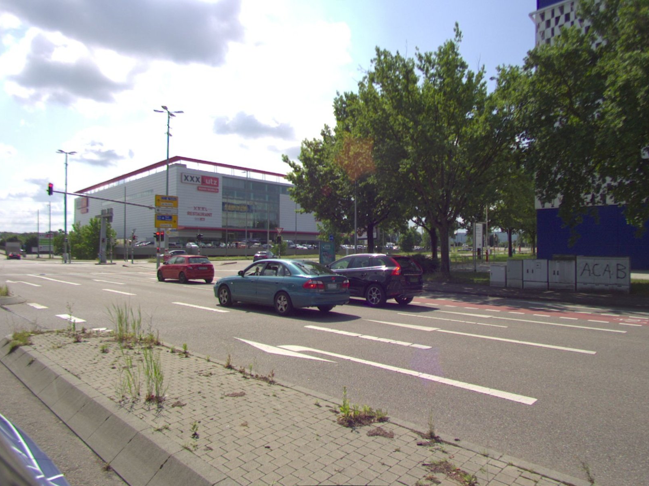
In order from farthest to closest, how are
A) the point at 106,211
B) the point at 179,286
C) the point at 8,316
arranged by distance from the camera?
the point at 106,211 → the point at 179,286 → the point at 8,316

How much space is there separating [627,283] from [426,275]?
1087 cm

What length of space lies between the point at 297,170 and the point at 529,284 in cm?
2044

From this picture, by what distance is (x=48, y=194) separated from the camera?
1186 inches

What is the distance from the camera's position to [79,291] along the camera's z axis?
54.4 ft

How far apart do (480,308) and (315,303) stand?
6.60 meters

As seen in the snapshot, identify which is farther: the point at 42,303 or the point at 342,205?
the point at 342,205

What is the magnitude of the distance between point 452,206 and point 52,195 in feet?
93.0

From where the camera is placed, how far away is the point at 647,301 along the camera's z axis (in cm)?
1513

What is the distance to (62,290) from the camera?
1645cm

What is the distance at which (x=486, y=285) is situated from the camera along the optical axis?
21.3 m

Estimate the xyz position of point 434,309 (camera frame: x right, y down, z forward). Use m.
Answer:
(3.52, 2.06, 12.76)

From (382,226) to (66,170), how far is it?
43.3 m

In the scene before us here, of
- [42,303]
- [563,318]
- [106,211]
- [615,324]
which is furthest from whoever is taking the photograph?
[106,211]

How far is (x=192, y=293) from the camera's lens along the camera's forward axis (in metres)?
16.9

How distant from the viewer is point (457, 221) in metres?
24.0

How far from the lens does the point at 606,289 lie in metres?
17.4

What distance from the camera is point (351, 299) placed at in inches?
389

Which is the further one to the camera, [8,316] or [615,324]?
[615,324]

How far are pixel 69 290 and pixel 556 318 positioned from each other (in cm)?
1759

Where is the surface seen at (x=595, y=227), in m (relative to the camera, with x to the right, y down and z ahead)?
(20.67, -1.15, 29.94)

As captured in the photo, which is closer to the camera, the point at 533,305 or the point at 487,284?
the point at 533,305

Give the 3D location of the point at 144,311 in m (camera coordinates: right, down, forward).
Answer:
(-4.77, 1.76, 11.02)
